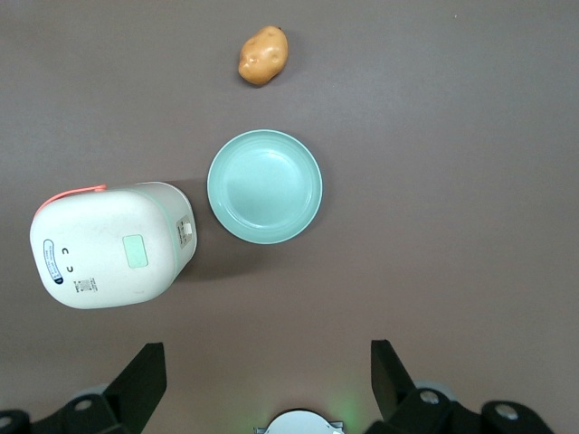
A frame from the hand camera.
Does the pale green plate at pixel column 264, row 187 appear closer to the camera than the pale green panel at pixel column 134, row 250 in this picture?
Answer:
nope
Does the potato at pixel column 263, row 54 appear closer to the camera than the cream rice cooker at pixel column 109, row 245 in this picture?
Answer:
nope
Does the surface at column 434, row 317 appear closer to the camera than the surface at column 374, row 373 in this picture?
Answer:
nope
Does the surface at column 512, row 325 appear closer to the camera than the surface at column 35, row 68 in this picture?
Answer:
nope
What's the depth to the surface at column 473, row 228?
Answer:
639 mm
